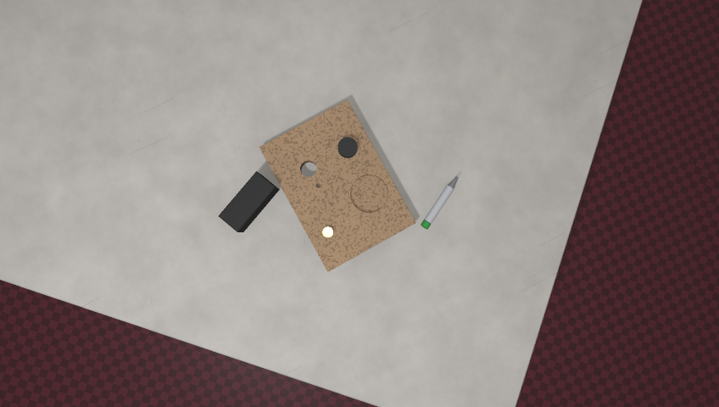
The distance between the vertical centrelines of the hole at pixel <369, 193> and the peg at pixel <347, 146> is 7.1 centimeters.
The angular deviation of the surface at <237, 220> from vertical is 90°.
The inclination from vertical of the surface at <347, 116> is 90°.
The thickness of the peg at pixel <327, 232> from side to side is 1.5 centimeters.
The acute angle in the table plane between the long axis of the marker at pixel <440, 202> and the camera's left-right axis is 56°.
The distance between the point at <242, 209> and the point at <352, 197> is 15.2 centimeters.
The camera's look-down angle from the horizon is 87°.
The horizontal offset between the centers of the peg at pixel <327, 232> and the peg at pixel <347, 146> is 12.0 centimeters.
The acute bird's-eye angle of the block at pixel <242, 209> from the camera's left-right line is 50°.
